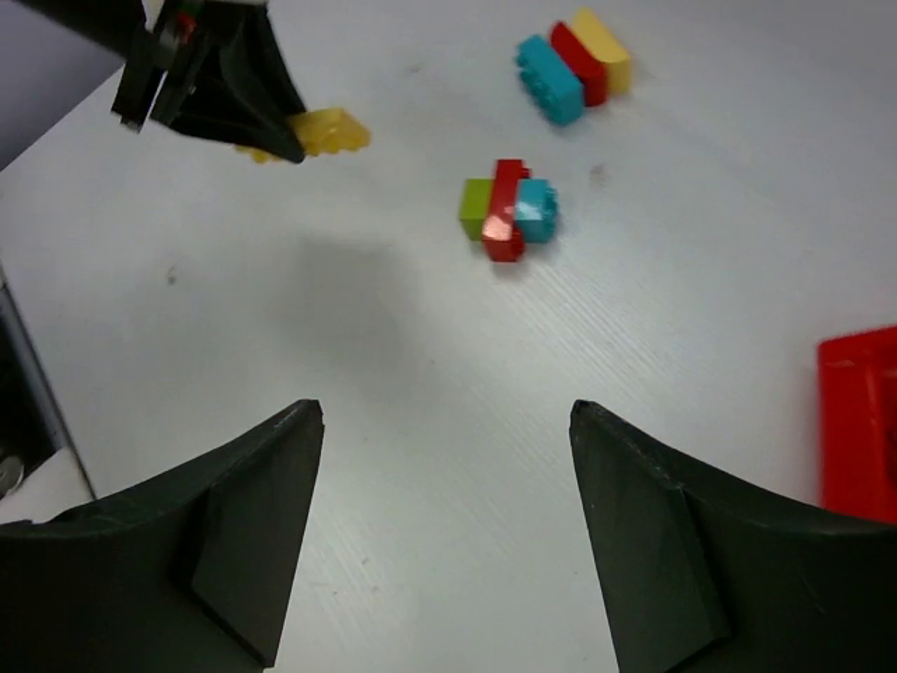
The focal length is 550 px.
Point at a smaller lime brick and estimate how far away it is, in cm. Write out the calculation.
Pixel: (478, 188)
Opposite edges: (468, 236), (479, 179)
Size in pixels = sqrt((479 - 468)^2 + (236 - 179)^2) = 58 px
True size ≈ 4.0 cm
Depth = focal length * true size / size in pixels = 550 * 4.0 / 58 = 37.9 cm
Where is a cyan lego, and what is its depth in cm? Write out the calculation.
Pixel: (552, 84)
Opposite edges: (520, 43), (578, 118)
Size in pixels = sqrt((578 - 520)^2 + (118 - 43)^2) = 95 px
True size ≈ 7.0 cm
Depth = focal length * true size / size in pixels = 550 * 7.0 / 95 = 40.5 cm
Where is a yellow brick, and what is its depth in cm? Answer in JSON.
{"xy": [593, 34], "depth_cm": 39.2}
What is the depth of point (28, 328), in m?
0.493
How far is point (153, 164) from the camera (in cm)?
52.0
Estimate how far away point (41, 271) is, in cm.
51.4
